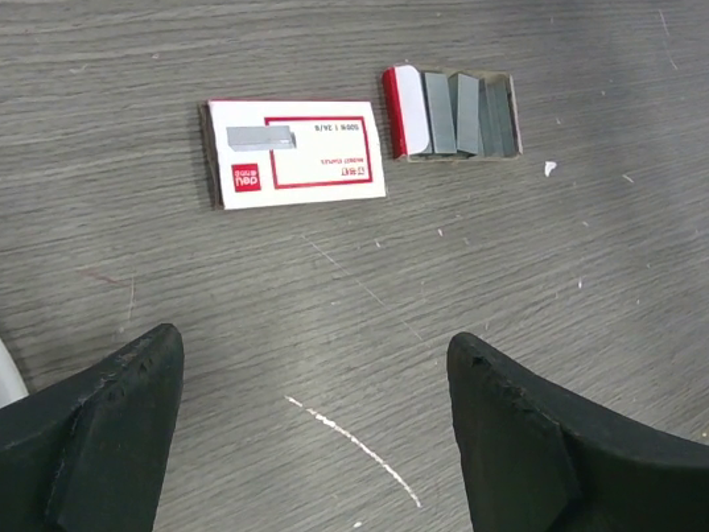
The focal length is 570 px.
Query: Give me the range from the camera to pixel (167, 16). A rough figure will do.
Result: Approx. 20cm.
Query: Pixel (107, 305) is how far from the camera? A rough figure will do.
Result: Approx. 18cm.
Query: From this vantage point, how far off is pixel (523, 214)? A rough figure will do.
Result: Approx. 29cm.
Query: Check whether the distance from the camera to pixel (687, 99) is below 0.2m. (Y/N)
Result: N.
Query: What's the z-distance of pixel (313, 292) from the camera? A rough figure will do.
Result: Approx. 22cm.
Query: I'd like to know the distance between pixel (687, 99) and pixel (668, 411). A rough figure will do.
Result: Approx. 20cm.
